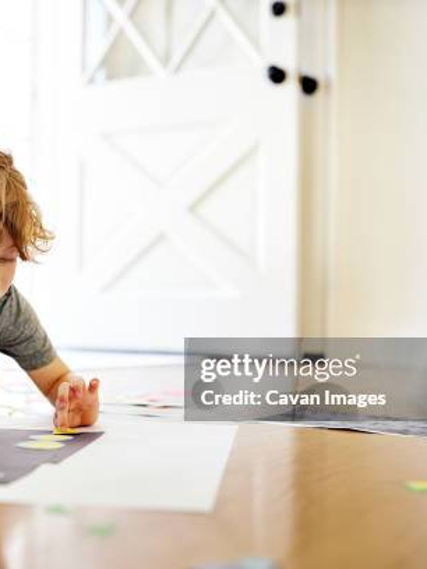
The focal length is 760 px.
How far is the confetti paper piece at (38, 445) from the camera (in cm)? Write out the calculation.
Endpoints: (16, 445), (65, 445)
Actual size ≈ 5.2 cm
Size in pixels = 65 - 16 = 49 px
Depth = focal length * actual size / size in pixels = 760 * 5.2 / 49 = 80.7 cm
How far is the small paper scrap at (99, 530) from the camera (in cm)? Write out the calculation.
Endpoints: (87, 529), (115, 529)
Actual size ≈ 2.0 cm
Size in pixels = 115 - 87 = 28 px
Depth = focal length * actual size / size in pixels = 760 * 2.0 / 28 = 54.3 cm
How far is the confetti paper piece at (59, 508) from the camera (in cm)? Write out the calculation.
Endpoints: (44, 508), (70, 510)
Actual size ≈ 2.0 cm
Size in pixels = sqrt((70 - 44)^2 + (510 - 508)^2) = 26 px
Depth = focal length * actual size / size in pixels = 760 * 2.0 / 26 = 58.5 cm
